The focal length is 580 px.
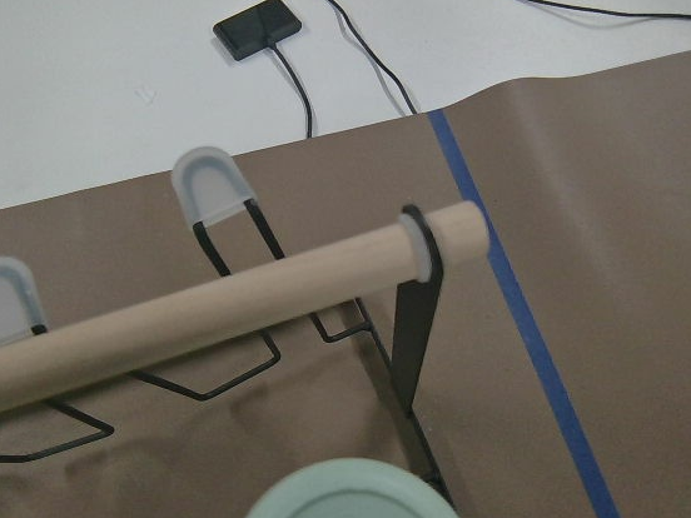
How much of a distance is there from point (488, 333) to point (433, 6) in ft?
1.26

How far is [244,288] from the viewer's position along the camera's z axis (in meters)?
0.13

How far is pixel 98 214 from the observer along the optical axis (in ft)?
1.16

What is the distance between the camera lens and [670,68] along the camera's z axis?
0.38m

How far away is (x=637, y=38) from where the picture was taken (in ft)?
1.77

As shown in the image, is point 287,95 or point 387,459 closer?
point 387,459

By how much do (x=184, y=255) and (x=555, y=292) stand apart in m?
0.21

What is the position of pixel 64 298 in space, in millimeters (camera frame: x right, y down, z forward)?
(-160, 23, 329)

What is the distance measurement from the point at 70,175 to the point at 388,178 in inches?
11.54

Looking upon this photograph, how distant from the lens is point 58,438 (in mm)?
295

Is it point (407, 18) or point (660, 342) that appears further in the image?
point (407, 18)

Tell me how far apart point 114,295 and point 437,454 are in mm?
196

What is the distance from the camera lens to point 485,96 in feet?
1.22

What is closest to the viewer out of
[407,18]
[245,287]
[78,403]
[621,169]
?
[245,287]

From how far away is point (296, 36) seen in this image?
21.75 inches

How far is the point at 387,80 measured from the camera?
1.725 feet

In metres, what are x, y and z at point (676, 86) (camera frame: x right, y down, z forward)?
(0.214, -0.111, 0.377)

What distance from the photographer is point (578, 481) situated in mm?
277

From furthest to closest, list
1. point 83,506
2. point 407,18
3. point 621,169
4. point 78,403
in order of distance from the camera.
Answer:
point 407,18, point 621,169, point 78,403, point 83,506

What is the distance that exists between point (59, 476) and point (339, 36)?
1.435 feet

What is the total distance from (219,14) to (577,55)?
0.34m

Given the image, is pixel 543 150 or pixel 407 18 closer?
pixel 543 150

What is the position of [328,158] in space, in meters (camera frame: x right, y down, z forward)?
(-0.011, -0.063, 0.362)
